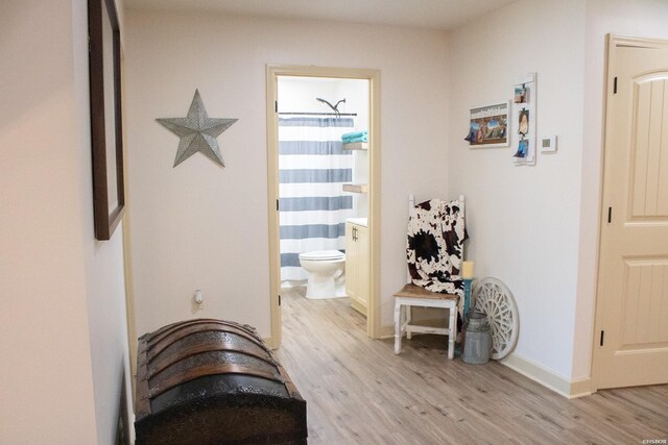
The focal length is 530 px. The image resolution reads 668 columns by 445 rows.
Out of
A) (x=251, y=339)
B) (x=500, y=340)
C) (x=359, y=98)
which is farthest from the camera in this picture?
(x=359, y=98)

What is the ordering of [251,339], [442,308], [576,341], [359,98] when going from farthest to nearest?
[359,98], [442,308], [576,341], [251,339]

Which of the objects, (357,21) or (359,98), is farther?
(359,98)

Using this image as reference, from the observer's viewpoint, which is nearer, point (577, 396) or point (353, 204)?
point (577, 396)

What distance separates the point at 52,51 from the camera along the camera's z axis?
1030 mm

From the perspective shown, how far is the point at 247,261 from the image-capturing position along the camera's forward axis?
13.2 ft

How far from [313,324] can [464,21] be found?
278cm

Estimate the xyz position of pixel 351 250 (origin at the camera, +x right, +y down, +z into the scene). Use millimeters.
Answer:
(168, 274, 5180)

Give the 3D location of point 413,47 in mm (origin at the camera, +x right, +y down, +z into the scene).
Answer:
(643, -1411, 4281)

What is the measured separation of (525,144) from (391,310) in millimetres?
1732

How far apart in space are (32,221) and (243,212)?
9.59ft

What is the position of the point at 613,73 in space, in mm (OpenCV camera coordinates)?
(1604, -857, 3057)

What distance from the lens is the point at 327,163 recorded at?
5.97 m

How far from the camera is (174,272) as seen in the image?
387cm

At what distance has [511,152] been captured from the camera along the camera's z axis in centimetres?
364

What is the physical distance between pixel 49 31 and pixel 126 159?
2773mm

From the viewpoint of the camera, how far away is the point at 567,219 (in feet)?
10.4

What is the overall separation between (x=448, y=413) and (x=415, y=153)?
84.0 inches

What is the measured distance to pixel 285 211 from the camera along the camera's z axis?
5.93 m

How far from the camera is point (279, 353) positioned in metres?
3.98

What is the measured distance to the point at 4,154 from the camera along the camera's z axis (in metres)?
1.03

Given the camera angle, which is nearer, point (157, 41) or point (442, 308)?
point (157, 41)

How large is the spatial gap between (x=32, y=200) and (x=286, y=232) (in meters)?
4.92
